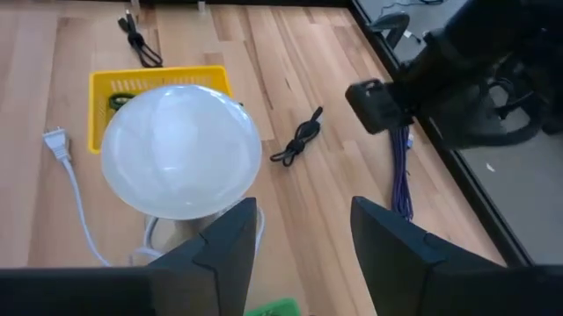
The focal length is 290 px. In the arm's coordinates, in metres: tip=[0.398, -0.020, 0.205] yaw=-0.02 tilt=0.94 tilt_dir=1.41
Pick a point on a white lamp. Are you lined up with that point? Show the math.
White lamp: pixel (180, 150)
Where the gripper would land if lowered vertically: (250, 291)
Gap right in the picture ≈ -0.060 m
Gap up in the picture ≈ 0.050 m
Picture right, in the arm's axes = (cos(yaw), sin(yaw)) = (cos(-0.02), sin(-0.02)) = (1.000, -0.020)
Picture up, in the arm's axes = (-sin(yaw), cos(yaw)) = (0.020, 1.000)
Move = gap right × picture right + gap up × picture up = -0.060 × (1.000, -0.020) + 0.050 × (0.020, 1.000) = (-0.059, 0.051) m
New position = tip + move = (0.398, -0.020) + (-0.059, 0.051) = (0.339, 0.031) m
Length of the move = √((-0.059)² + 0.051²) = 0.078 m
Lined up (within 0.02 m)? 0.078 ≥ 0.02, so no
